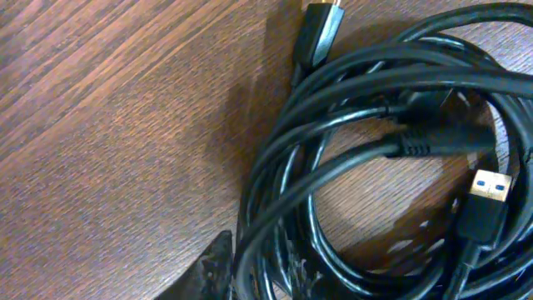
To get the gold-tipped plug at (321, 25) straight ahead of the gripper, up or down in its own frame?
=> up
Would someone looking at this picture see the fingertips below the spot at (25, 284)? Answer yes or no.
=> No
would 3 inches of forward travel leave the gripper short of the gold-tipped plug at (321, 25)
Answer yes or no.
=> No
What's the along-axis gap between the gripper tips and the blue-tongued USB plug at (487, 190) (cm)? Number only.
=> 2.0
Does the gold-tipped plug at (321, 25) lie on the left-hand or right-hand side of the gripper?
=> right
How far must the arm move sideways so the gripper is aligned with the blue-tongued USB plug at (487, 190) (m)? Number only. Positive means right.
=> 0.090
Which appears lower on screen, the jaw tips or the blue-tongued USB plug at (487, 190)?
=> The jaw tips
